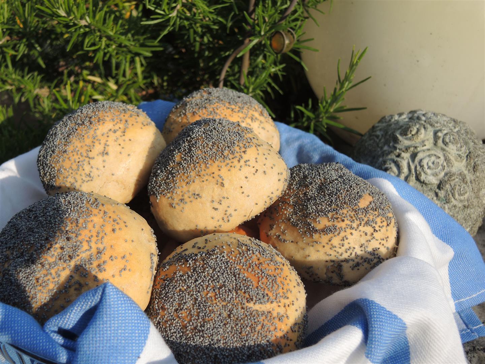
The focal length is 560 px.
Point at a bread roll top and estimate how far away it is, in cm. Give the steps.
Position in the image: (330, 224)
Edge pixels: (273, 205), (396, 246)
Span in pixels = √((396 − 273)² + (246 − 205)²) = 130 px
Actual span ≈ 8.2 cm
Depth = focal length × actual span ÷ span in pixels = 560 × 8.2 ÷ 130 = 35.3 cm
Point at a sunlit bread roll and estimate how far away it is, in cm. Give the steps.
Position in the image: (214, 179)
Edge pixels: (152, 207), (276, 152)
Span in pixels = √((276 − 152)² + (207 − 152)²) = 136 px
Actual span ≈ 8.4 cm
Depth = focal length × actual span ÷ span in pixels = 560 × 8.4 ÷ 136 = 34.6 cm
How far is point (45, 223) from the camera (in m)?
0.32
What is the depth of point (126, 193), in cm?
37.7
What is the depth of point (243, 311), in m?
0.30
